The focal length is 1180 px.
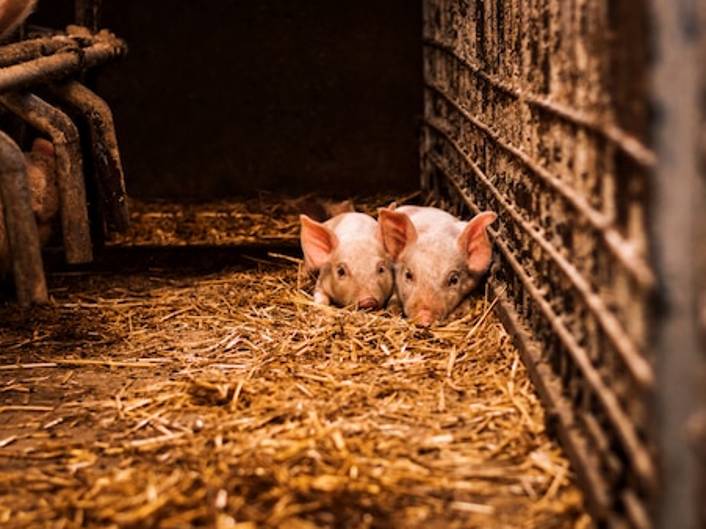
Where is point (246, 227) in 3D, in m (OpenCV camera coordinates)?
(-0.64, -0.22, 7.13)

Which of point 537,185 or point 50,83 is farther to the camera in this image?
point 50,83

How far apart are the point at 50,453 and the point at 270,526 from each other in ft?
3.08

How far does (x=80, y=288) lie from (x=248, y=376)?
175 cm

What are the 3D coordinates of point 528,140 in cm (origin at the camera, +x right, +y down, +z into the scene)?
(59, -42, 391)

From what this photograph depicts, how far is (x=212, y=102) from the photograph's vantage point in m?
7.98

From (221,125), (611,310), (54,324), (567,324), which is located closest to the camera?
(611,310)

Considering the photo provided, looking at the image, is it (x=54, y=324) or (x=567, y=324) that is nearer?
(x=567, y=324)

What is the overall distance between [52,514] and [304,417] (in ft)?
2.99

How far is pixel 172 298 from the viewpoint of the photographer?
17.3 feet

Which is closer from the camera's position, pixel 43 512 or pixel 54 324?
pixel 43 512

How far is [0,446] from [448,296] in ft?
6.60

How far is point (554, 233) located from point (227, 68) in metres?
4.84

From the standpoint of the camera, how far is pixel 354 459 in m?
3.14

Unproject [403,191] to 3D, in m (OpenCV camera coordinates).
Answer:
(0.34, -0.50, 8.02)

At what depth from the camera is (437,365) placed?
418cm

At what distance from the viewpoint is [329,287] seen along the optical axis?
5.10 m

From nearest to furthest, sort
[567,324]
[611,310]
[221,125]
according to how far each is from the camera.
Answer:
[611,310], [567,324], [221,125]

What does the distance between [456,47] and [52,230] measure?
2187 millimetres

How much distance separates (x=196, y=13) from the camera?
25.8ft

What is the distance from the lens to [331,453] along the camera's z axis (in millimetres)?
3210

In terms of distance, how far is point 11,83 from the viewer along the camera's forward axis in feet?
12.4

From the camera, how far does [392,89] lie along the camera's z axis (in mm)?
7964
